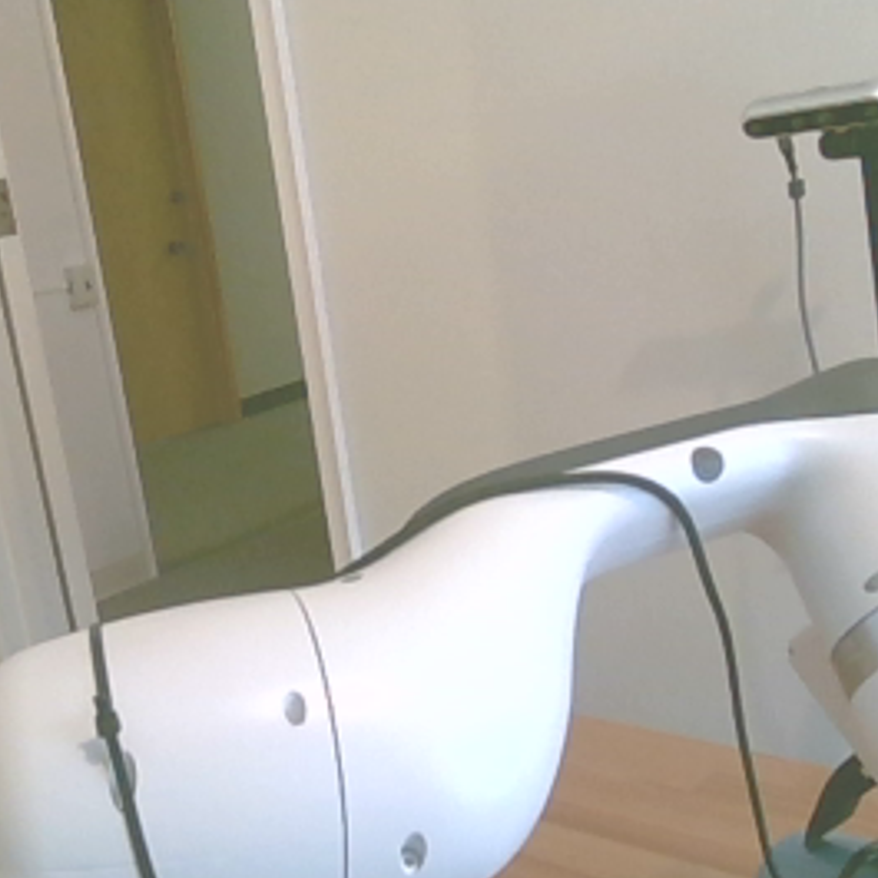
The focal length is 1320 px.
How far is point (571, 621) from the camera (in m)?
0.44
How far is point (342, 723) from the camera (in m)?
0.38
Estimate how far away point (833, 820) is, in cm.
71.8
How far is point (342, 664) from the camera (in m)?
0.38
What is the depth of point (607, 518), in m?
0.47
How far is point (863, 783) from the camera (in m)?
0.69
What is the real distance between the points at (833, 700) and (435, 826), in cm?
36.8
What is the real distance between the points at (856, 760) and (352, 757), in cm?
40.7
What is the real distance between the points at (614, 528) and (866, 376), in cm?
12.6
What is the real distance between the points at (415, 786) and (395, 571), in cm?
7.6
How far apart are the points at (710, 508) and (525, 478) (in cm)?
8.4
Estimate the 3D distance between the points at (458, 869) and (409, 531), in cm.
12.5
